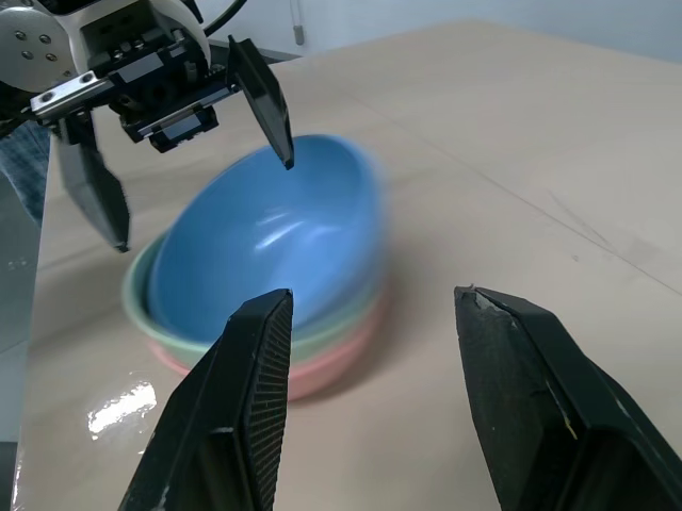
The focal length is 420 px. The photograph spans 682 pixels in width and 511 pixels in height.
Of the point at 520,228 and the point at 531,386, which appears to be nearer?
the point at 531,386

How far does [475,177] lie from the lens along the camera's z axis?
396 mm

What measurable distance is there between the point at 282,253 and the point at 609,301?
0.699ft

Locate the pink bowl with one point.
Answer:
(320, 361)

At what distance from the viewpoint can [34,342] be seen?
293 millimetres

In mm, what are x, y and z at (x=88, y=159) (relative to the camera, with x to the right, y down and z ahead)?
(-104, -41, 176)

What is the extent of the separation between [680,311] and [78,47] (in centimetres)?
36.3

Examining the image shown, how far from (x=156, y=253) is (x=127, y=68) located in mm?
95

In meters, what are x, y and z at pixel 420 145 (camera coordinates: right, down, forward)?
(0.092, -0.120, 0.457)

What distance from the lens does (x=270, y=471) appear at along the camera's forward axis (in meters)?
0.073

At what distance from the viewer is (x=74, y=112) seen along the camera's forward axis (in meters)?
0.182

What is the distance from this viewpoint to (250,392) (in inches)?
2.49

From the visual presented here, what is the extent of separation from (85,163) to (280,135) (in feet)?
0.270

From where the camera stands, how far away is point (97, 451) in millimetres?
231

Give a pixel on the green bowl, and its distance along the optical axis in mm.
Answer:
(141, 310), 200 mm

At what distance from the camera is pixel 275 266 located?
0.267m

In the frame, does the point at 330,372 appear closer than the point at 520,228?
Yes

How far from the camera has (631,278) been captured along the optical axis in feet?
0.928

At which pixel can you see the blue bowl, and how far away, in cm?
(268,249), 27.2 cm

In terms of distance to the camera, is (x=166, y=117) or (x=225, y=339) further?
(x=166, y=117)
